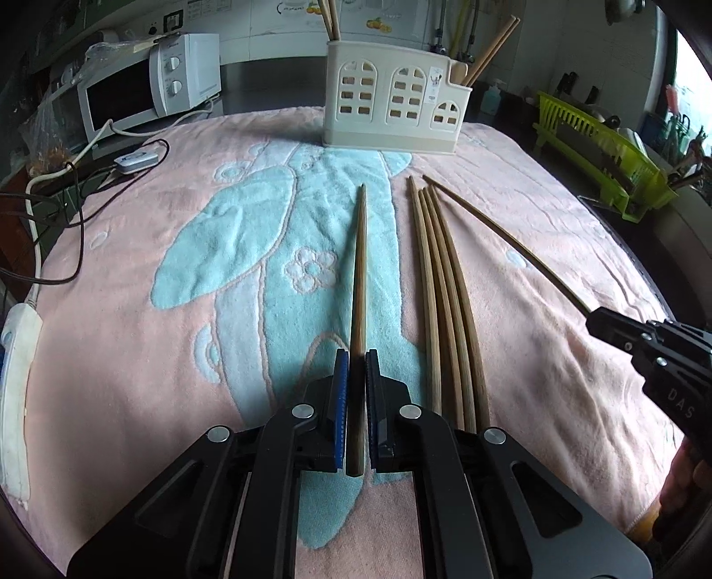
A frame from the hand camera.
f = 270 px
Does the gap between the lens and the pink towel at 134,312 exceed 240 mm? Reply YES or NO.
NO.
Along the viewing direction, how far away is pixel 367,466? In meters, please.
0.108 m.
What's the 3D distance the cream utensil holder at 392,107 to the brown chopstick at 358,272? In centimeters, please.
24.4 cm.
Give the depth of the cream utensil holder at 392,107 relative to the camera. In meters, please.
0.286 m.
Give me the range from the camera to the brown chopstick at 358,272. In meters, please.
0.175 m.
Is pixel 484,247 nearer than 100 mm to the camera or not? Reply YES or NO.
NO.
